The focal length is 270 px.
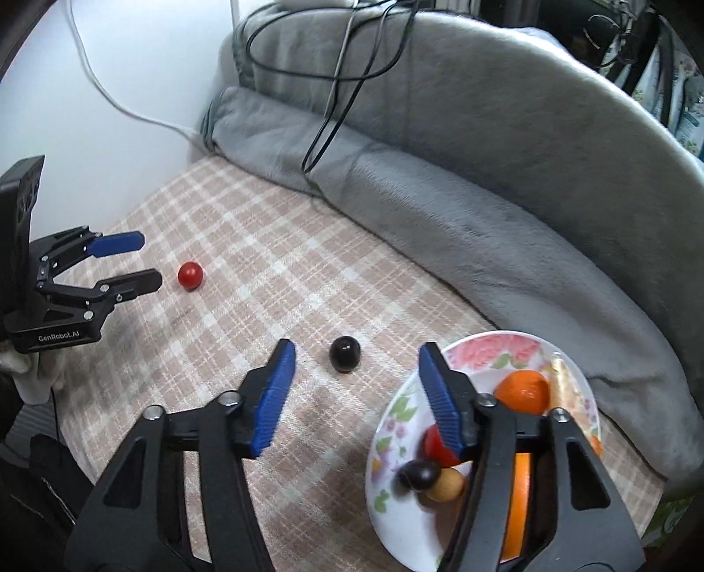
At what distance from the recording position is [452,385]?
82mm

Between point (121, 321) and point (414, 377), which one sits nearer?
point (414, 377)

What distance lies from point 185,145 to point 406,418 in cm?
46.0

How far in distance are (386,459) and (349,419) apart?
4.6 cm

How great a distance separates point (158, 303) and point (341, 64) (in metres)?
0.29

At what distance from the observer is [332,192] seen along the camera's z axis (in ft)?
0.84

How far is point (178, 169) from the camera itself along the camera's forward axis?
0.35m

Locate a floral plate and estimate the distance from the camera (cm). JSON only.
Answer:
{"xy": [480, 348], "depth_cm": 16.4}

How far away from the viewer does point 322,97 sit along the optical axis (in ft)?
0.84

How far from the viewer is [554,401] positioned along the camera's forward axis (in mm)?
110

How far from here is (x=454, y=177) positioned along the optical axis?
0.20 metres

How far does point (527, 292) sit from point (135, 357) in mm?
337

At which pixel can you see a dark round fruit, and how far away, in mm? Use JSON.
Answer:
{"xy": [346, 353], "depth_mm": 176}

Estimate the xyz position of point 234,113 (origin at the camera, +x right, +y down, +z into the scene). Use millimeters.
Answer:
(-166, -231, 303)

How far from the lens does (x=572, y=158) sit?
0.414 feet

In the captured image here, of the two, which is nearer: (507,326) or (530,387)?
(530,387)

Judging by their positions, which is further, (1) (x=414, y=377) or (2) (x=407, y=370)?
(2) (x=407, y=370)

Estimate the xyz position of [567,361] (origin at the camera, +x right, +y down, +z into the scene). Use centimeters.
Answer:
(16.0, 6.3, 14.9)

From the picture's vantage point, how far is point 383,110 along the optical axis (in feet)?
0.71
